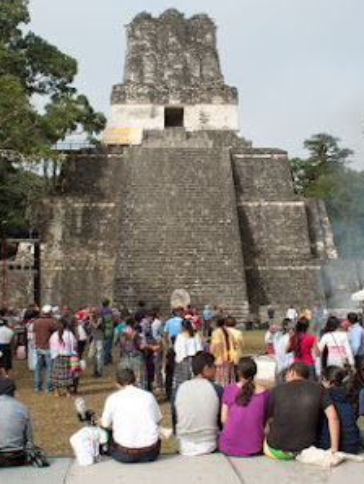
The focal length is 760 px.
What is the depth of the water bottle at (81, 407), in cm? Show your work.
Edge pixels: (77, 395), (84, 420)
True size ~ 18.0 cm
Size in pixels = sqrt((84 - 77)**2 + (420 - 395)**2) = 26 px
Depth = focal length * true size / size in pixels = 760 * 18.0 / 26 = 526.2 cm
